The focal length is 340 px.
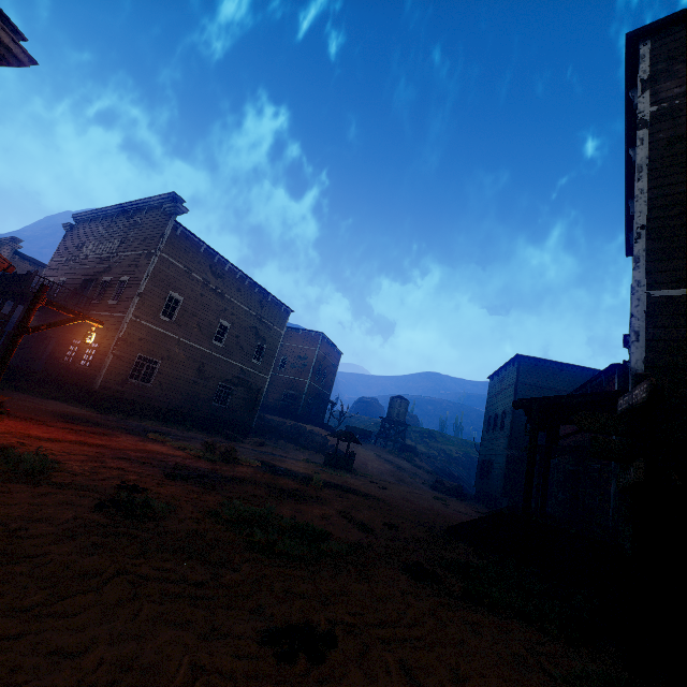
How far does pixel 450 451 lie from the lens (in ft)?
169

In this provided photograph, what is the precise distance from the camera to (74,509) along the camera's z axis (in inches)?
167

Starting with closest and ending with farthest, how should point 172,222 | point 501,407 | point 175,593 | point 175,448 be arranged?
point 175,593 < point 175,448 < point 172,222 < point 501,407

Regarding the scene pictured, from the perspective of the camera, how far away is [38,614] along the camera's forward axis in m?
2.34

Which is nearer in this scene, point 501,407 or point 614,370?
point 614,370

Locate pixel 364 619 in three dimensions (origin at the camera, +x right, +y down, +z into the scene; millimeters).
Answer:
(205, 2713, 3371)

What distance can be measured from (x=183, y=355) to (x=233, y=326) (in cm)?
431

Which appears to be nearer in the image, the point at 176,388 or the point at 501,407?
the point at 176,388

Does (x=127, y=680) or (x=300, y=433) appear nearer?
(x=127, y=680)

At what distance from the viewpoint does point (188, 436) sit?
16703 mm

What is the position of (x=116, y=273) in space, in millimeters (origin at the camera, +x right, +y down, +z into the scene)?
(-13652, -4228, 20656)

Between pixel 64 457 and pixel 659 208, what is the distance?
11.7 m

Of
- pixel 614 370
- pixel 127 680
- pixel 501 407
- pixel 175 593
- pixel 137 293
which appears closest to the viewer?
pixel 127 680

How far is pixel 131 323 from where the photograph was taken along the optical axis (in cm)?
1847

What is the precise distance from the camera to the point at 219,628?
2697mm

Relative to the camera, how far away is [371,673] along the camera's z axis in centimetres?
263

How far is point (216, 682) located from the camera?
214 centimetres

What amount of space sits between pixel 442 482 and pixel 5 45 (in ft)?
99.7

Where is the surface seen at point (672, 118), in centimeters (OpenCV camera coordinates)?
(610, -417, 637)

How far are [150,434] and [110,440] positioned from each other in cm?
356

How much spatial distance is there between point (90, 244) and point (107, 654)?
28.7 meters

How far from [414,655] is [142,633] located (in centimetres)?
217

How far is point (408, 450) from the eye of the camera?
44.5 metres
